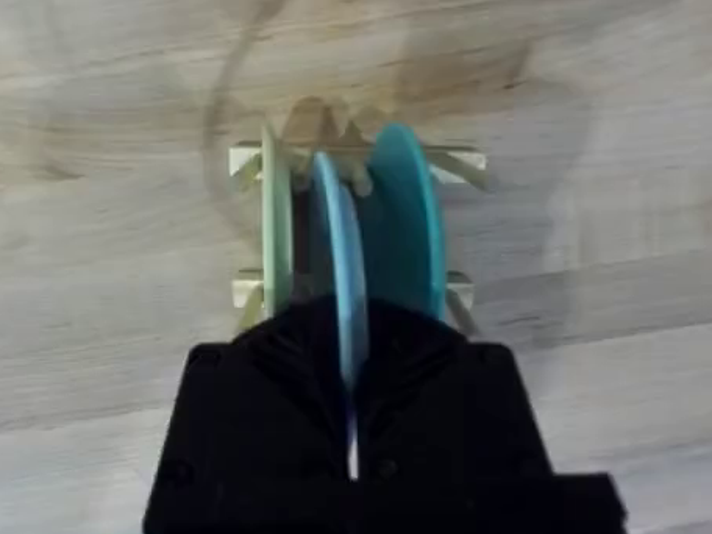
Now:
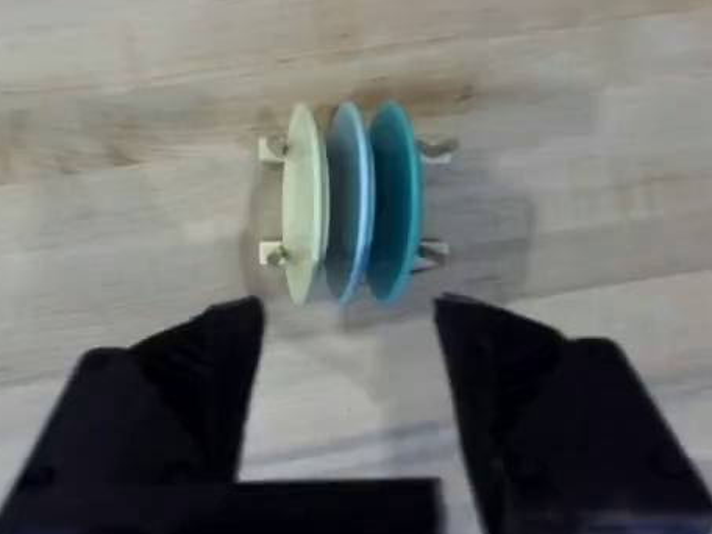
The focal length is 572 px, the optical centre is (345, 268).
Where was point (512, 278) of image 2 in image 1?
[556, 319]
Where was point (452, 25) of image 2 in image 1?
out of view
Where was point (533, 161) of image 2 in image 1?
[594, 173]
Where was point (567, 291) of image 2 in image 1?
[623, 333]
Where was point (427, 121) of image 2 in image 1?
[456, 120]
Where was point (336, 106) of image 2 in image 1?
[334, 101]
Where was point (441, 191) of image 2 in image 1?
[470, 211]
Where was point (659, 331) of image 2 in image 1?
out of view
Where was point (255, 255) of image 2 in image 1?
[229, 294]
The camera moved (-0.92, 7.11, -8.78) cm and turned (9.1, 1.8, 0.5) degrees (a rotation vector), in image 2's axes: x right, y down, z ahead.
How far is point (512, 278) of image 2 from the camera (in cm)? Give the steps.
Match in image 1: (556, 319)
Lens distortion: small
Corrected for the turn = (556, 319) rotated by (-9.1, -1.8, -0.5) degrees = (542, 410)
Shift in y = 410 - 278 = 132 px
Pixels from centre = 410 - 268 = 142 px
Depth = (focal length * move down - pixels from centre * move ahead) / shift = (572 * 7.11 - 142 * (-8.78)) / 132 = (4066.92 - (-1246.76)) / 132 = 5313.68 / 132 = 40.3 cm
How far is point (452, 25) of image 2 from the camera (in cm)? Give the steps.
Match in image 1: out of view, so can't triangulate
Depth by eye ~ 38.0 cm
